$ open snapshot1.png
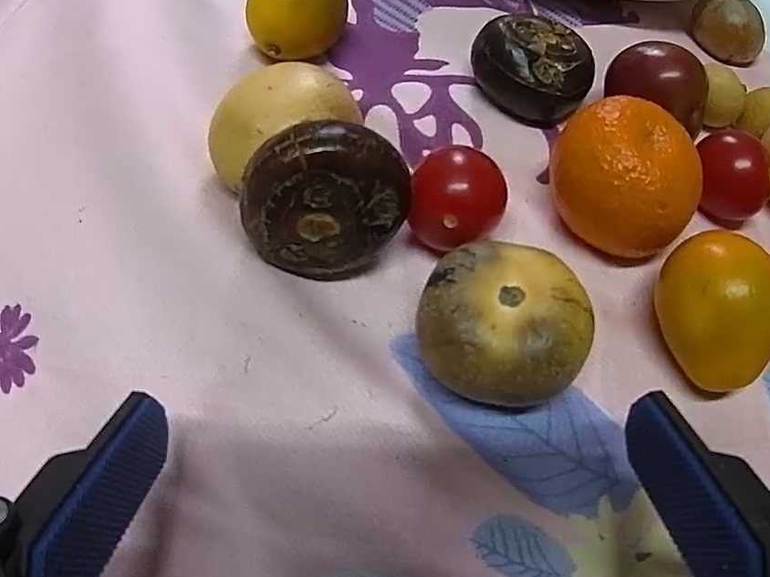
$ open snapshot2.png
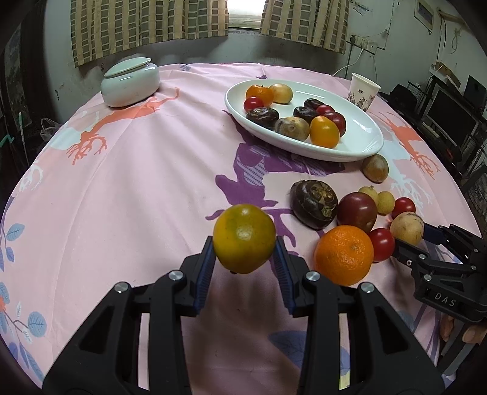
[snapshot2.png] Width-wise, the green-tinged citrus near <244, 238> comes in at 3.6 centimetres.
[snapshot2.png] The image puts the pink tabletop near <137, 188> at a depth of 16.7 centimetres.
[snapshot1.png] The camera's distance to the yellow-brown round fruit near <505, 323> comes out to 11.7 centimetres.
